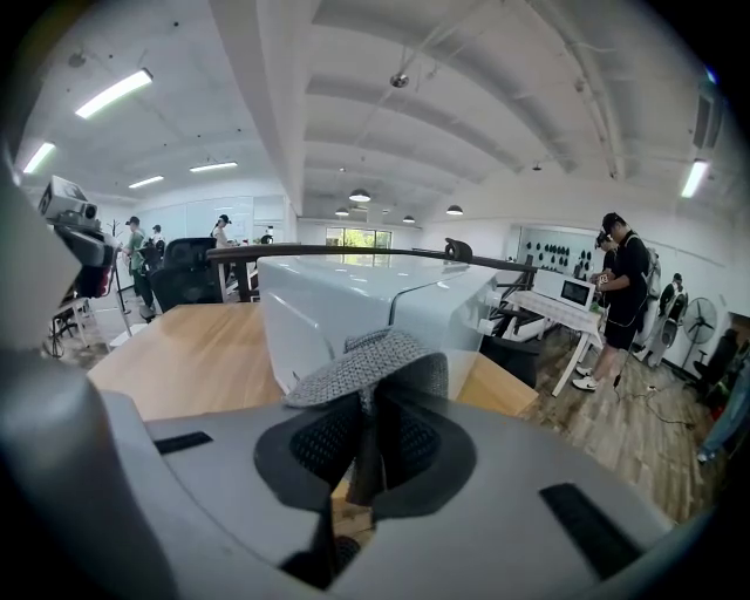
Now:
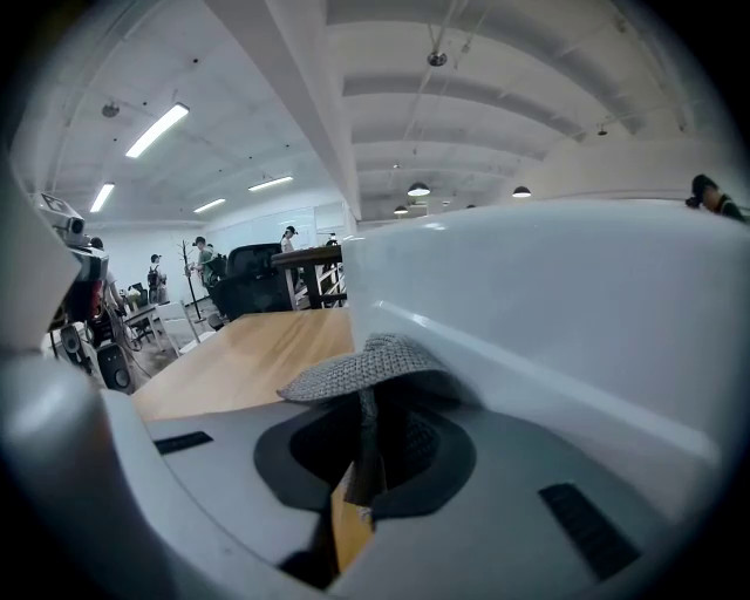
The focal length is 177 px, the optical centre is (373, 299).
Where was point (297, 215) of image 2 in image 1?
[235, 202]
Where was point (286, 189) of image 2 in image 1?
[228, 174]
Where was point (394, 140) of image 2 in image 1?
[345, 144]
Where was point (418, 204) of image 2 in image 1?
[360, 208]
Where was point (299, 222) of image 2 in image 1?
[236, 210]
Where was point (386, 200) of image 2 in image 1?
[328, 200]
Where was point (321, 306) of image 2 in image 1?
[250, 300]
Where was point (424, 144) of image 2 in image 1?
[373, 153]
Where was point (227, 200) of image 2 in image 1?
[166, 179]
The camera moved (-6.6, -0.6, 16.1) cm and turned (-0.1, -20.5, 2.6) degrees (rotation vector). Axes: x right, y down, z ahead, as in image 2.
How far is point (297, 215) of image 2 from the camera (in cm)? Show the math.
Match in image 1: (235, 202)
Lens distortion: too large to triangulate
Estimated depth ~ 496.1 cm
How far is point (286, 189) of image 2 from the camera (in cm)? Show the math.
Match in image 1: (228, 174)
Lens distortion: too large to triangulate
Estimated depth ~ 459.3 cm
